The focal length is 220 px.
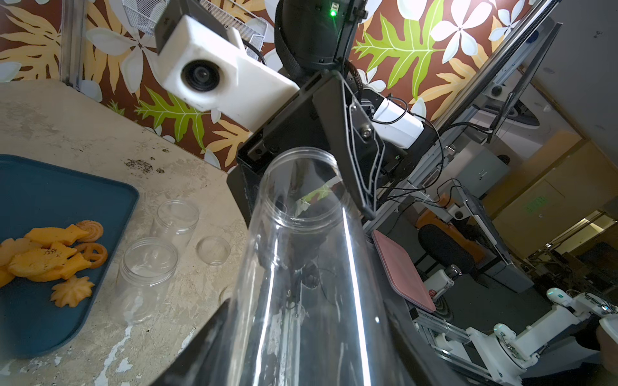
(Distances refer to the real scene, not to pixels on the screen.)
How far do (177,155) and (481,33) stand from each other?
0.905m

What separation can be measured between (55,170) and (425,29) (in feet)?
2.916

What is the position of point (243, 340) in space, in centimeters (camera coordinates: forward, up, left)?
(6.4, -4.1, 1.9)

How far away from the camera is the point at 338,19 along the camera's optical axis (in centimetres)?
17.5

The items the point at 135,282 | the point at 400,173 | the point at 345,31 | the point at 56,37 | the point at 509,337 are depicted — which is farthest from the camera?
the point at 509,337

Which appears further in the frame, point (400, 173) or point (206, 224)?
point (206, 224)

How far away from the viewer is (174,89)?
0.390 feet

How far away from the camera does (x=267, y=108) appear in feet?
0.536

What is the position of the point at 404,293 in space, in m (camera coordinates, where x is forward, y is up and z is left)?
(0.727, -0.324, -0.325)

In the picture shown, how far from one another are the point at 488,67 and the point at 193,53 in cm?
77.5

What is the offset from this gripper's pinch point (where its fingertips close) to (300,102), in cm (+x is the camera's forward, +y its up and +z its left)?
(5.1, 10.7, 0.5)

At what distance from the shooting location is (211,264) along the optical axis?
463 millimetres

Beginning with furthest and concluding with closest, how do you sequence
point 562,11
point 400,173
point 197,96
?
point 562,11, point 400,173, point 197,96

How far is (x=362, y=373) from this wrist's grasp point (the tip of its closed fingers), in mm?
42

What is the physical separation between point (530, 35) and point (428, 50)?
0.776ft

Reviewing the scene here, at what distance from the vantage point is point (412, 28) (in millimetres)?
572

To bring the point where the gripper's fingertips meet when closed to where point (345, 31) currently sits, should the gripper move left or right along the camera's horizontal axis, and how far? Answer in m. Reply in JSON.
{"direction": "right", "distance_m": 0.032}

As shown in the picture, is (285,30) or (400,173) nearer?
(285,30)

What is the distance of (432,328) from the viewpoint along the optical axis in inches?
27.93

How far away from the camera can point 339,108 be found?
0.405 ft

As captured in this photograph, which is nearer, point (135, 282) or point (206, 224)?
point (135, 282)

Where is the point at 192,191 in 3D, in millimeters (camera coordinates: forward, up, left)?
(578, -3, 308)

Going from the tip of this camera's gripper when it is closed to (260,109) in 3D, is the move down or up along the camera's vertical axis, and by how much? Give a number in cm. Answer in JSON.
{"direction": "up", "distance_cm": 10.7}

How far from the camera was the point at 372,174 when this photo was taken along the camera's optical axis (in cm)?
13.5

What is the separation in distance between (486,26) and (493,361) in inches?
36.06

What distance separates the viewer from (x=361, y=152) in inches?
5.98

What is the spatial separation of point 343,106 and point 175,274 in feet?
1.432
